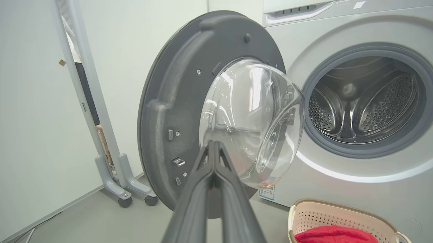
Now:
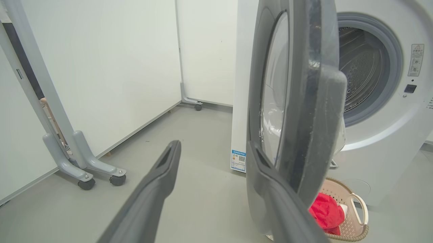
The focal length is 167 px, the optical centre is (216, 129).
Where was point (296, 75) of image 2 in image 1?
moved
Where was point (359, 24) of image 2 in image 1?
[386, 53]
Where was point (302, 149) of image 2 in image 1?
moved
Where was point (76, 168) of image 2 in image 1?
[118, 187]
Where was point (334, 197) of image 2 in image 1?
[376, 235]
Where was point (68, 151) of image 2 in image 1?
[113, 171]
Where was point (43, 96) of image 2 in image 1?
[99, 123]
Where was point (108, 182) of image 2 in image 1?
[143, 201]
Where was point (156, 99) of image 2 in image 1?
hidden
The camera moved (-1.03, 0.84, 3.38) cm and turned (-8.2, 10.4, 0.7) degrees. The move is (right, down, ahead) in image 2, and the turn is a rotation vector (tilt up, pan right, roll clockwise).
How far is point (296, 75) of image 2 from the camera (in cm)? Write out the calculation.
Same point in image 1: it moved, so can't triangulate
Estimated depth ≈ 11.5 cm
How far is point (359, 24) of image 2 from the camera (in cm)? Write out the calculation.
Same point in image 1: (386, 53)
Lens distortion: too large to triangulate
Estimated depth ≈ 38.5 cm
